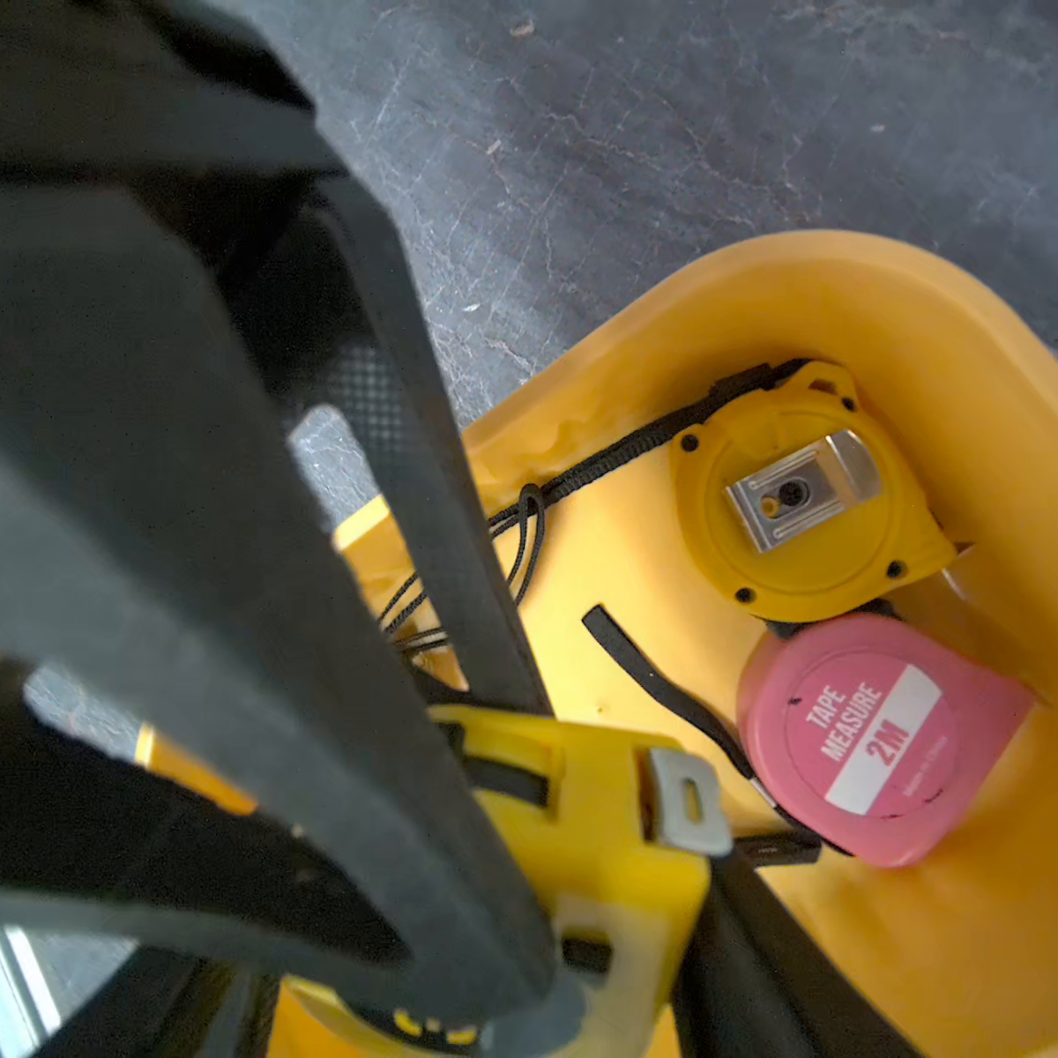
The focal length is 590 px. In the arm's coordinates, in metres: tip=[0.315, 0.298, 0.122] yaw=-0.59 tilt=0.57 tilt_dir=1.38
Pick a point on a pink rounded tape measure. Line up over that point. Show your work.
Pink rounded tape measure: pixel (880, 725)
Spot straight below the gripper: (551, 690)
Offset right in the picture ≈ 0.089 m
Offset up in the picture ≈ 0.002 m
Picture right, in the arm's axes = (cos(yaw), sin(yaw)) = (cos(-0.59), sin(-0.59)) = (0.831, -0.556)
Picture up, in the arm's axes = (-sin(yaw), cos(yaw)) = (0.556, 0.831)
Move = offset right · picture right + offset up · picture up = 0.089 · (0.831, -0.556) + 0.002 · (0.556, 0.831) = (0.075, -0.048) m
Goal = tip + move = (0.315, 0.298) + (0.075, -0.048) = (0.390, 0.250) m
Distance to move = √(0.075² + (-0.048)²) = 0.089 m
Already lined up (within 0.02 m)? 0.089 ≥ 0.02, so no
